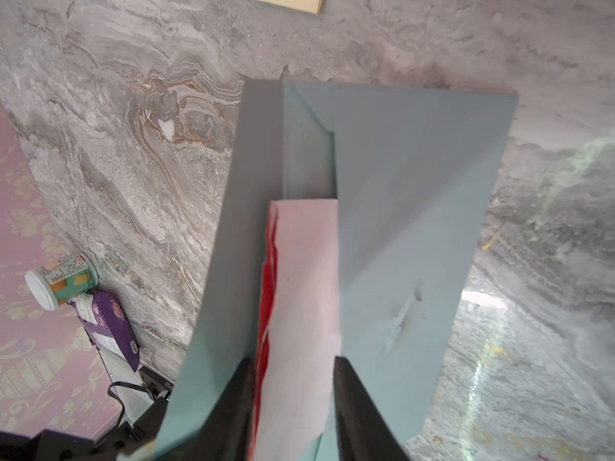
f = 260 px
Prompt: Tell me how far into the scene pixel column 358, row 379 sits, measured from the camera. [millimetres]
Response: 83 millimetres

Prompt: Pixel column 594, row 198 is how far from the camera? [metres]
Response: 0.124 metres

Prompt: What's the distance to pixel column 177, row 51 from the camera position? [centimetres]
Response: 19.2 centimetres

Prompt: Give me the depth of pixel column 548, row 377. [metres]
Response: 0.162 metres

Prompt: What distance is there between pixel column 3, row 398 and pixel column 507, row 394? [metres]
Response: 0.797 metres

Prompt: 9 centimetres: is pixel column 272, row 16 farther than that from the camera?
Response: Yes

